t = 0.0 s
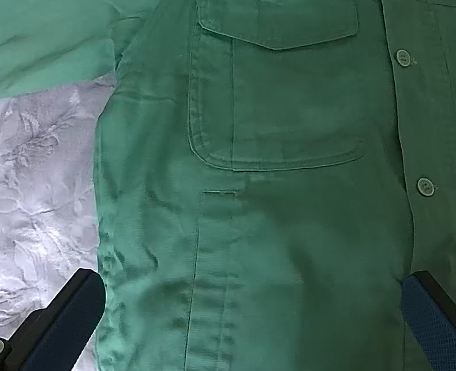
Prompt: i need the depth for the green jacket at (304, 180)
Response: Roughly 22.4 cm

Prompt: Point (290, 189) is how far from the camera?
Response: Roughly 22.5 cm

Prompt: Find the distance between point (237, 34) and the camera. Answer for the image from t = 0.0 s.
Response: Roughly 24.4 cm

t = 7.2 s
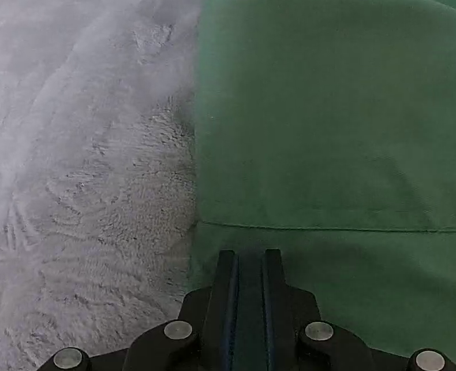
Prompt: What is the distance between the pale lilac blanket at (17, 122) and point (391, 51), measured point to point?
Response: Roughly 16.2 cm

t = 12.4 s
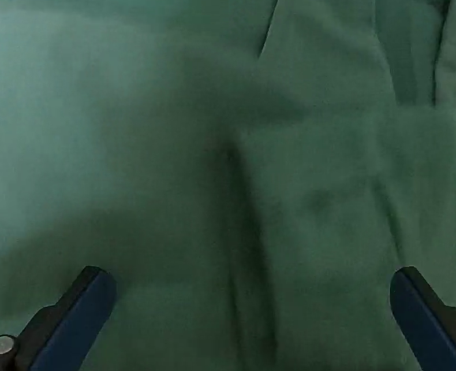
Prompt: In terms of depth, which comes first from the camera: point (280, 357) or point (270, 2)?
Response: Point (280, 357)

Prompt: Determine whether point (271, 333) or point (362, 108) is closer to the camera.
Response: Point (271, 333)

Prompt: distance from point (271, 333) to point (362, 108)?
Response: Roughly 9.7 cm

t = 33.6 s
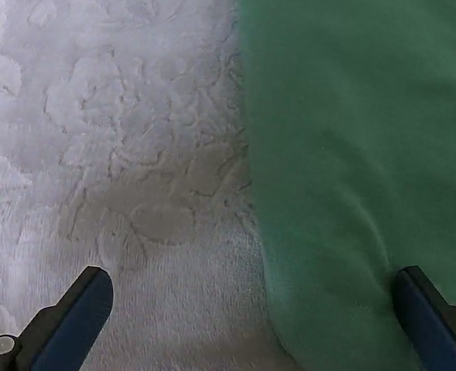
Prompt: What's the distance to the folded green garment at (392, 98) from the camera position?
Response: Roughly 12.8 cm

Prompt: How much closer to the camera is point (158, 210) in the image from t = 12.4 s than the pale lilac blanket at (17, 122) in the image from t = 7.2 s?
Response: 2.3 cm

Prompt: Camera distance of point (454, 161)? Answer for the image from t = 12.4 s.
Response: Roughly 14.6 cm

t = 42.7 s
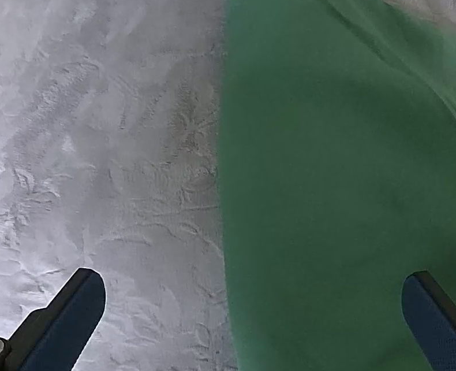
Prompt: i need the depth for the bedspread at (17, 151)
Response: Roughly 26.9 cm

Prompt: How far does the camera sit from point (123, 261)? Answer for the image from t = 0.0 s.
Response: Roughly 23.1 cm

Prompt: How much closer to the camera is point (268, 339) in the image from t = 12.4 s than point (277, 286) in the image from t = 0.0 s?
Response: 10.4 cm

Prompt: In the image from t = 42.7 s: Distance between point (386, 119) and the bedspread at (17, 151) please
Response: Roughly 29.3 cm

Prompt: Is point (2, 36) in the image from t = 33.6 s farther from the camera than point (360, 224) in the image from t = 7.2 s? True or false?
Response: True

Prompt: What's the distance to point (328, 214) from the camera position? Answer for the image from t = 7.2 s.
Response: Roughly 11.5 cm

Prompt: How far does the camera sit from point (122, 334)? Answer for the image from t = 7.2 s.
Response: Roughly 10.7 cm

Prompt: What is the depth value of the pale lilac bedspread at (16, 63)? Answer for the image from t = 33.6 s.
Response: Roughly 14.8 cm

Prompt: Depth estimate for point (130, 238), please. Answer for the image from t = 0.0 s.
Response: Roughly 23.2 cm

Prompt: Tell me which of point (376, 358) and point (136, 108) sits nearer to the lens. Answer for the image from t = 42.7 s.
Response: Point (376, 358)

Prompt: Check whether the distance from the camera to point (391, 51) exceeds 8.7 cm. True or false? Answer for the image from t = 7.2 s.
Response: True

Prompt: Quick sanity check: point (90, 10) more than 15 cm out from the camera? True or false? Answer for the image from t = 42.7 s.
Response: True

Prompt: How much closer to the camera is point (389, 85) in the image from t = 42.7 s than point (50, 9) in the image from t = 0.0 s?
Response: 3.7 cm

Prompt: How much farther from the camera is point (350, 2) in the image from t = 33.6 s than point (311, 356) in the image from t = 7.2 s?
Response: 6.3 cm

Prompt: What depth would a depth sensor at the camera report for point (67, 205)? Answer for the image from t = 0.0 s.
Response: Roughly 26.2 cm

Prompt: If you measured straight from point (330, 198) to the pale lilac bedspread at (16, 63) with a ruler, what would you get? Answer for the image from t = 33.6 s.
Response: Roughly 15.9 cm

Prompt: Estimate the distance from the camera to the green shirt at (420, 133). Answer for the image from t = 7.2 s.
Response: Roughly 11.9 cm

